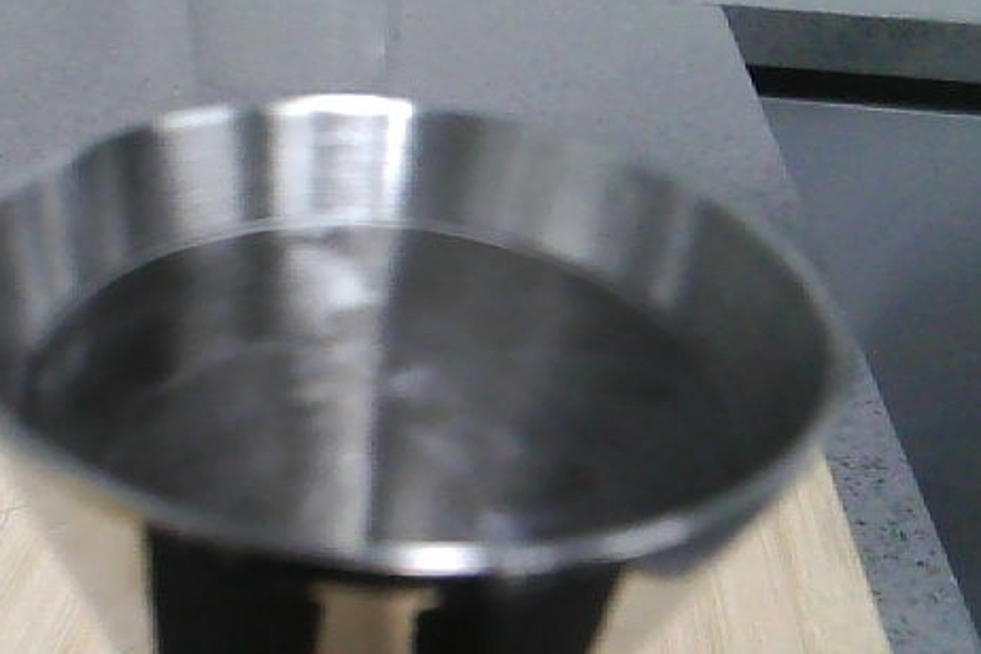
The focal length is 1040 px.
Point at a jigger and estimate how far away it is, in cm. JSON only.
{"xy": [396, 376], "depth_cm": 10.7}
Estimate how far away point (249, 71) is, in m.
0.59
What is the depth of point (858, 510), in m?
0.30
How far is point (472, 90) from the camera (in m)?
0.57
